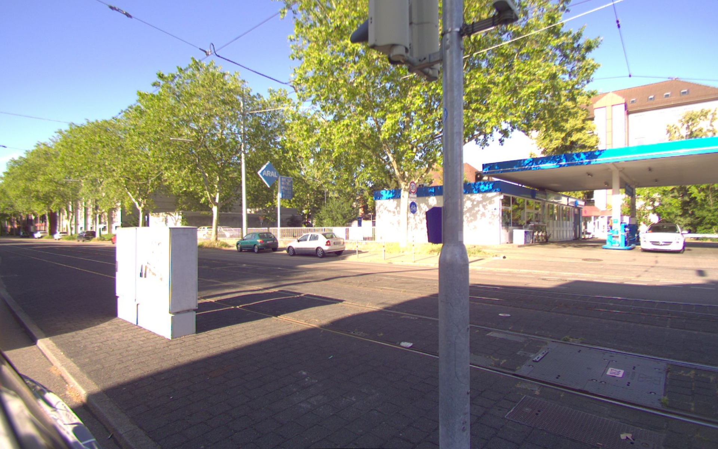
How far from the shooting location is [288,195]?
3234cm

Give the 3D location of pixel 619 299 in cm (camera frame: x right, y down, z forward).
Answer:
(499, 140, 700)

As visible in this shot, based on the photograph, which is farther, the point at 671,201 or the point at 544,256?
the point at 671,201

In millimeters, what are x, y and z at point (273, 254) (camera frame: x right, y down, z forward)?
(-5546, 2088, 25817)

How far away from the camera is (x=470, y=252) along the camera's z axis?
749 inches

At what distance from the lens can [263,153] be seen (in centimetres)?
3427

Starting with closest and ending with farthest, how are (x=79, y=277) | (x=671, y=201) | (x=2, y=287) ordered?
(x=2, y=287), (x=79, y=277), (x=671, y=201)

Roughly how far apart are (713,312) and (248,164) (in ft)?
106

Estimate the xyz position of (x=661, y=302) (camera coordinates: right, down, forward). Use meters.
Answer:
(5.67, 1.41, 6.86)

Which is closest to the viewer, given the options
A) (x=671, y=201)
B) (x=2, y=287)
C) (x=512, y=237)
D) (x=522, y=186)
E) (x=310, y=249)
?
(x=2, y=287)

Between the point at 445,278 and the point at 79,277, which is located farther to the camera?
the point at 79,277

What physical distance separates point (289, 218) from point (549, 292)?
51.6m

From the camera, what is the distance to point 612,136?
4931 cm

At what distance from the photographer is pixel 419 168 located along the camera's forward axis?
2137 cm

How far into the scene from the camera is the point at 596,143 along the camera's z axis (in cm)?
4836

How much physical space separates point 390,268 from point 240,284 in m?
6.58

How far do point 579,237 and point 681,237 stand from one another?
69.5ft

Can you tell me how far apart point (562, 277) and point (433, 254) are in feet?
27.7

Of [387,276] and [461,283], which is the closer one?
[461,283]

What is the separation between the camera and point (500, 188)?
2260 centimetres

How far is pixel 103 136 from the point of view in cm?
4213

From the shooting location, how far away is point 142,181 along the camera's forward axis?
4201 centimetres

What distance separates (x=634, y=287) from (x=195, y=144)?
99.1 feet
